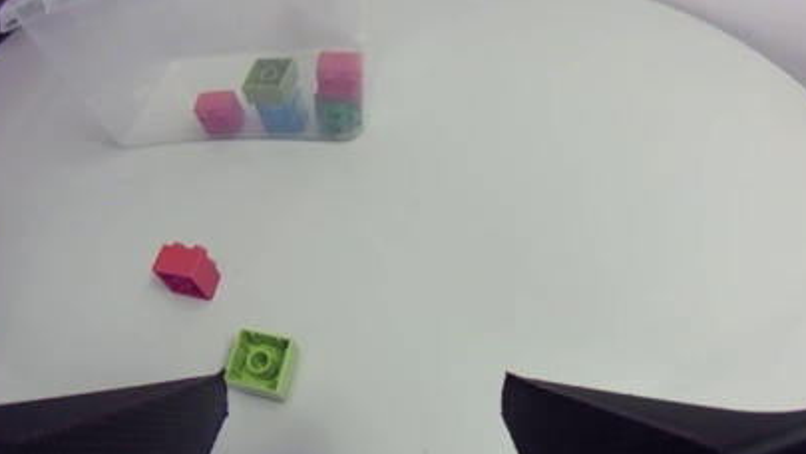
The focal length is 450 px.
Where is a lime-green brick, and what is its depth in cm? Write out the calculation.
Position in the image: (263, 359)
Edge pixels: (253, 392), (269, 334)
Size in pixels = sqrt((269 - 253)^2 + (392 - 334)^2) = 60 px
Actual size: about 3.4 cm
Depth = focal length * actual size / size in pixels = 450 * 3.4 / 60 = 25.5 cm
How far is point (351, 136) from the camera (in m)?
0.328
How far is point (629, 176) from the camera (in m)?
0.299
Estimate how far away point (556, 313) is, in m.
0.253
